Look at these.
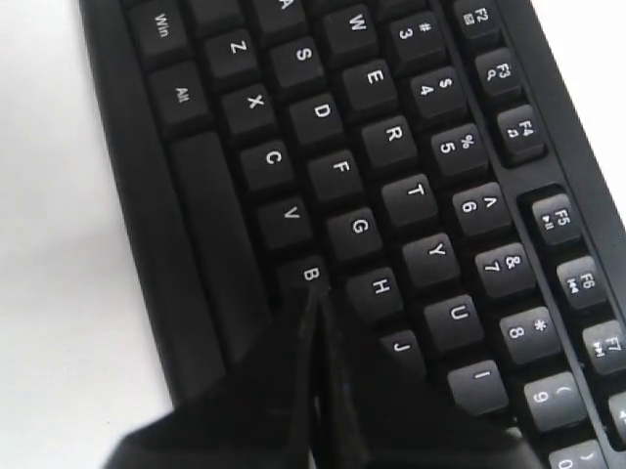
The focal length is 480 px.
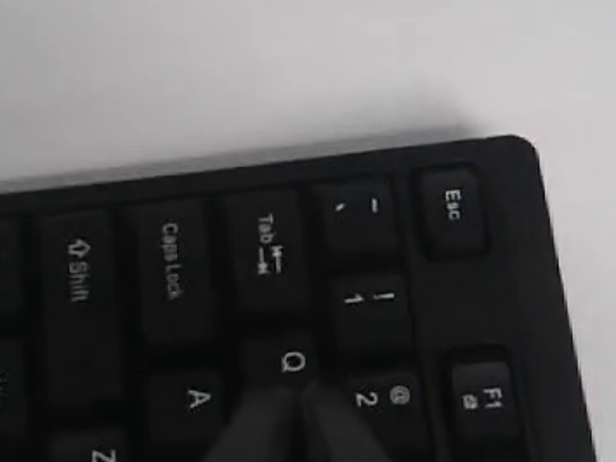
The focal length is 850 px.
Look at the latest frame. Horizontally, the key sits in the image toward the left.
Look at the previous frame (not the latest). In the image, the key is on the right.
